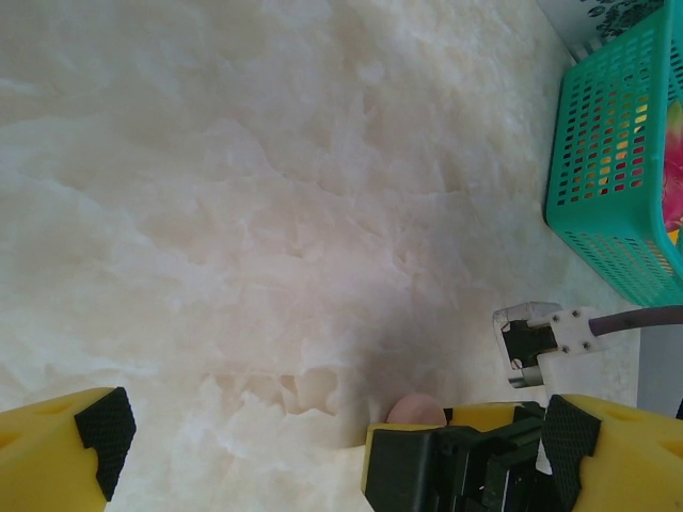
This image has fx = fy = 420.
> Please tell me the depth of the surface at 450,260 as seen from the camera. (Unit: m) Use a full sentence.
Measured from the camera, the surface at 450,260 is 0.324 m away.
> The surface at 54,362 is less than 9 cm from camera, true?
no
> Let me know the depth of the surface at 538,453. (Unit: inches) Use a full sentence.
From the viewpoint of this photo, the surface at 538,453 is 7.5 in away.
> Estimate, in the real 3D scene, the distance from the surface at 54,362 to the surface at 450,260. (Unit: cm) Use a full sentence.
Between the surface at 54,362 and the surface at 450,260, the distance is 25.9 cm.
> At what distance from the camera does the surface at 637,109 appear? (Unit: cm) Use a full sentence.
Along the camera's viewing axis, the surface at 637,109 is 36.7 cm out.
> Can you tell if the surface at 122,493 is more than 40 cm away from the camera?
no
